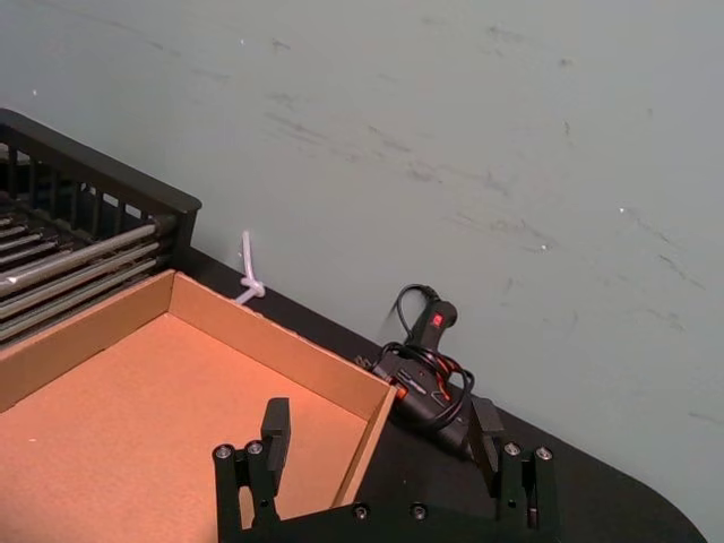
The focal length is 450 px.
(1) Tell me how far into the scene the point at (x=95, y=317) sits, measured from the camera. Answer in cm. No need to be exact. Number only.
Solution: 29
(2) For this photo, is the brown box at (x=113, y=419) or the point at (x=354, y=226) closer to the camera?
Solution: brown box at (x=113, y=419)
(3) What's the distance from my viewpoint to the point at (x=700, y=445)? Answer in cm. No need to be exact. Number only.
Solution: 39
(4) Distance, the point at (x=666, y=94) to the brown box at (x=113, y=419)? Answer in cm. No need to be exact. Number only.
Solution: 43
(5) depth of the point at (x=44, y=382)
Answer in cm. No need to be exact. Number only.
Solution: 27
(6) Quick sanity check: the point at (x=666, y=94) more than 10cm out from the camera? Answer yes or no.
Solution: yes
